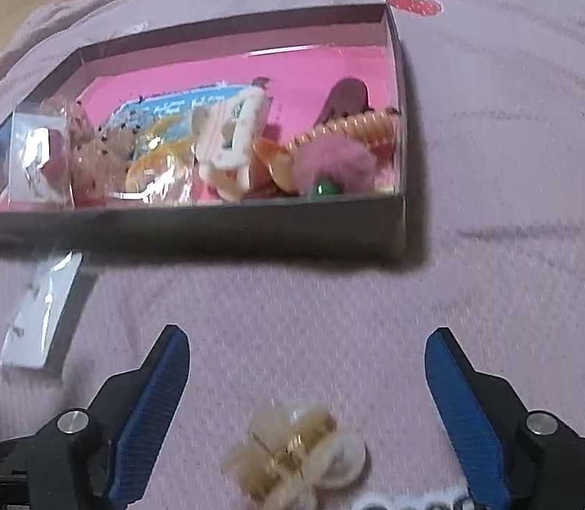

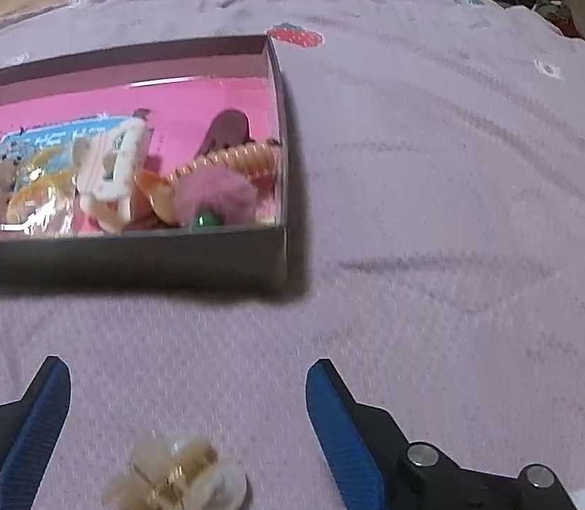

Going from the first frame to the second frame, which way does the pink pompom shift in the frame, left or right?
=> Left.
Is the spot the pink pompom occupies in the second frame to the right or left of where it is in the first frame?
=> Left.
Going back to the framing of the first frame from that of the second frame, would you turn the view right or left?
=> Left.
